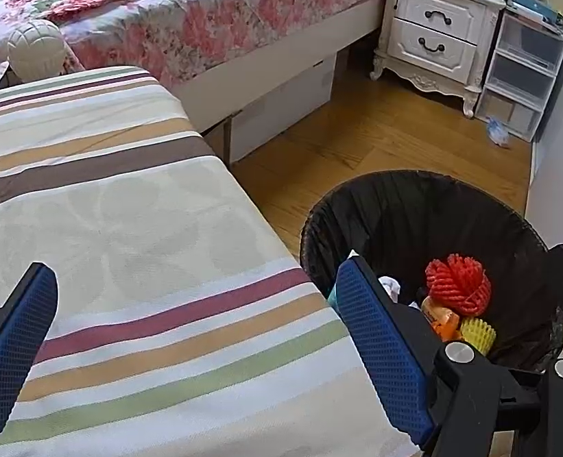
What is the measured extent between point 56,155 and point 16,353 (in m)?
0.263

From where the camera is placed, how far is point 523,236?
415mm

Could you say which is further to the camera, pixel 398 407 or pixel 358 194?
pixel 358 194

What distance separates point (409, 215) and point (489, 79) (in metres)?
1.584

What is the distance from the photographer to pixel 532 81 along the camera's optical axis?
156.6 centimetres

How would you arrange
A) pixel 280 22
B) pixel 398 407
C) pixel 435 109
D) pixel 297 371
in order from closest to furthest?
pixel 398 407
pixel 297 371
pixel 280 22
pixel 435 109

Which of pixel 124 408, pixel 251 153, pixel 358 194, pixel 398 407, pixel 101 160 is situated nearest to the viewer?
pixel 398 407

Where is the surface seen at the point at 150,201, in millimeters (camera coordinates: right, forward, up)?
(-89, 276, 18)

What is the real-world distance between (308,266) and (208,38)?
0.712 m

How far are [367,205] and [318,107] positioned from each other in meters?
1.300

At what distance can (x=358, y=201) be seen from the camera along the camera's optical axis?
433mm

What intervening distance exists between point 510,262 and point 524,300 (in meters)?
0.049

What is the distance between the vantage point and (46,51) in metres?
0.500

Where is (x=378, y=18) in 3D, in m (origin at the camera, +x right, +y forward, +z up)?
(0.498, 1.773, 0.952)

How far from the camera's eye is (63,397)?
0.170 metres

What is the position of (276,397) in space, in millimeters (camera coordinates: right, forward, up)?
(0, 195, -83)

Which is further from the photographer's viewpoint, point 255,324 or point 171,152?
point 171,152

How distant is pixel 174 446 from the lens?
167mm

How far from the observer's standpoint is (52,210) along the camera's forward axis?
25.4 centimetres

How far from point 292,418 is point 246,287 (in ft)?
0.271

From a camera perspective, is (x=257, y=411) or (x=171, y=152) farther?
(x=171, y=152)

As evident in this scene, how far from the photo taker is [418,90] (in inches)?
75.30

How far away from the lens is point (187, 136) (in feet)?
1.114
